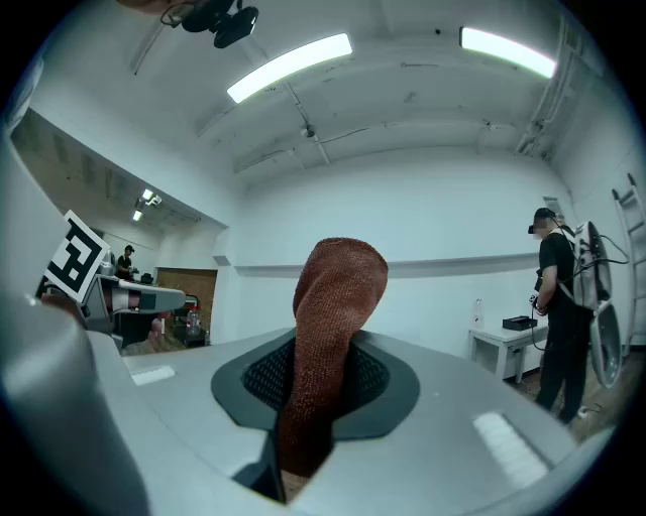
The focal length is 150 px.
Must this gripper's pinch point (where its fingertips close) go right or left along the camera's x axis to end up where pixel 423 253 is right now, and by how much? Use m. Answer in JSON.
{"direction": "right", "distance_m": 0.948}

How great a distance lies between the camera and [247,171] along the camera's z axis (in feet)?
7.263

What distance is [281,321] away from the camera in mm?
1749

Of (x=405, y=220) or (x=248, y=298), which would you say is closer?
(x=405, y=220)

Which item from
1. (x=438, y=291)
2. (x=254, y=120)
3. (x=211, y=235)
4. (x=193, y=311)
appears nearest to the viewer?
(x=438, y=291)

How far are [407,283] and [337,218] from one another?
3.357 ft

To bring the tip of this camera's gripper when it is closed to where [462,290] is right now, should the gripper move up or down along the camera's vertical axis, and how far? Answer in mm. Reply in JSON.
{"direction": "down", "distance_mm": 310}

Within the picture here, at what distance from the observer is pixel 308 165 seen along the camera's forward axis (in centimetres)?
210.4

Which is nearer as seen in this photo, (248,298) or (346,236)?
(346,236)

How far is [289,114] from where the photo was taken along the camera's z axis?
1.502 m

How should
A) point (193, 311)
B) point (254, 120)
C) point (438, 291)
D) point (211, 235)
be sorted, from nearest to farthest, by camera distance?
point (438, 291), point (254, 120), point (193, 311), point (211, 235)

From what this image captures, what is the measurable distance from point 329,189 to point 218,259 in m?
1.966

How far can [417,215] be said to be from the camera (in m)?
1.390

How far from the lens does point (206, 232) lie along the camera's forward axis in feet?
9.116

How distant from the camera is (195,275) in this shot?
2656 millimetres

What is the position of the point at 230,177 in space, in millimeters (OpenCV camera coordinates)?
(-1547, -1275, 2174)

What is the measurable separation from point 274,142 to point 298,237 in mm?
1492

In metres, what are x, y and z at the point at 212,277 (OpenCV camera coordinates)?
(-2.017, 0.438, 2.414)

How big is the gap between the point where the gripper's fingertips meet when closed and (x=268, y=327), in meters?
2.023

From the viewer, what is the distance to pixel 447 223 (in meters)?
1.255

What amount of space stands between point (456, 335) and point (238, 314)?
2.706 meters

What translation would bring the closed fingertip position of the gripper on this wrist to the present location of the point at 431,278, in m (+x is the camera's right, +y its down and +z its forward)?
(1.077, 0.194, 1.203)

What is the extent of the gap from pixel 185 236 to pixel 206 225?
1139 millimetres

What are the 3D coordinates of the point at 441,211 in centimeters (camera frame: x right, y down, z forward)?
(121.8, -43.9, 130.6)

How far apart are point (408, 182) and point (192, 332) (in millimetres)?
3682

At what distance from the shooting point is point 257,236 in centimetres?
208.5
